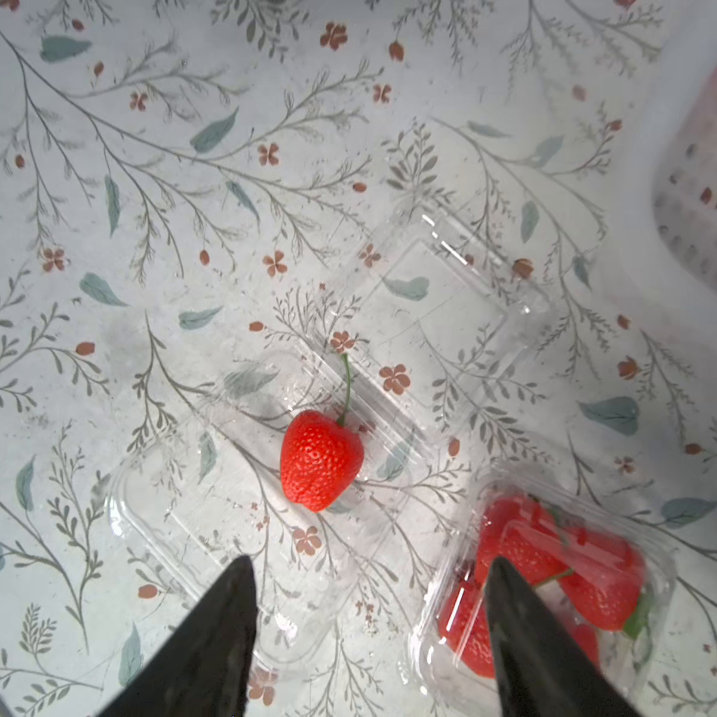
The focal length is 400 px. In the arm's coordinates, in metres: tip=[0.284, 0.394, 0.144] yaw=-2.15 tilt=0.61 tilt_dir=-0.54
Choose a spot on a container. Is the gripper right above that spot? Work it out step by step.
Container: pixel (510, 484)
Where the gripper would land: (383, 486)
Offset right in the picture ≈ 0.070 m
Offset up in the picture ≈ 0.002 m
Picture right, in the arm's axes = (cos(yaw), sin(yaw)) = (cos(-2.15), sin(-2.15)) = (-0.547, -0.837)
Picture up, in the arm's axes = (-sin(yaw), cos(yaw)) = (0.837, -0.547)
Move = offset right * picture right + offset up * picture up = 0.070 * (-0.547, -0.837) + 0.002 * (0.837, -0.547) = (-0.037, -0.060) m
New position = tip + move = (0.284, 0.394) + (-0.037, -0.060) = (0.247, 0.334) m
Length of the move = sqrt((-0.037)^2 + (-0.060)^2) = 0.070 m
Lined up (within 0.02 m)? 0.070 >= 0.02, so no
